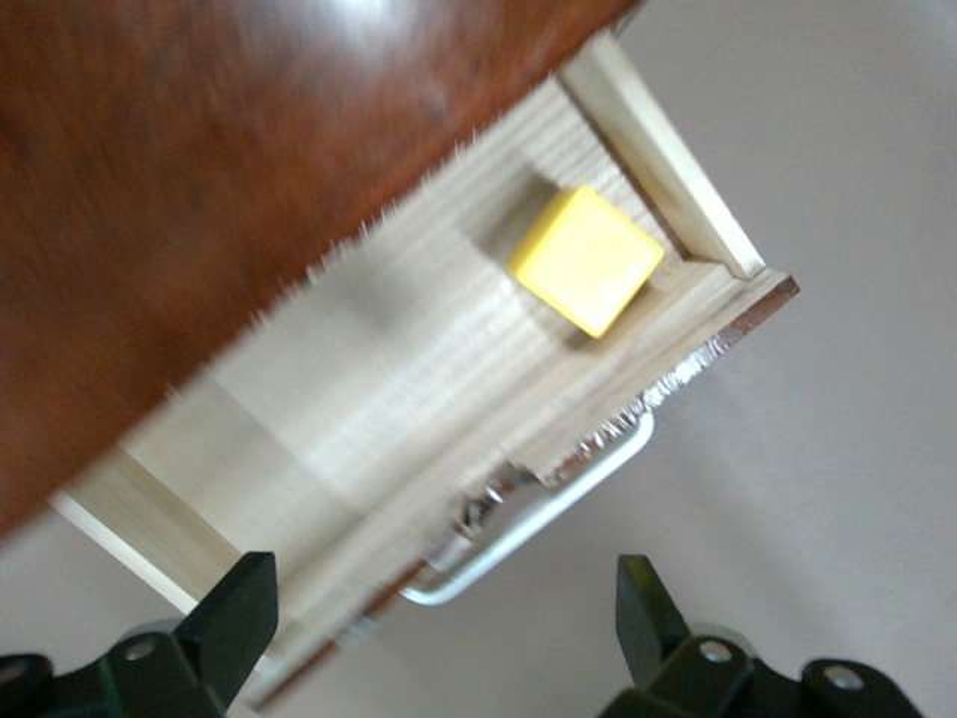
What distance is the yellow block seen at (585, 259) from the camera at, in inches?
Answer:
Approximately 10.0 in.
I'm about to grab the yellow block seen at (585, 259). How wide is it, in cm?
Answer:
Approximately 5.7 cm.
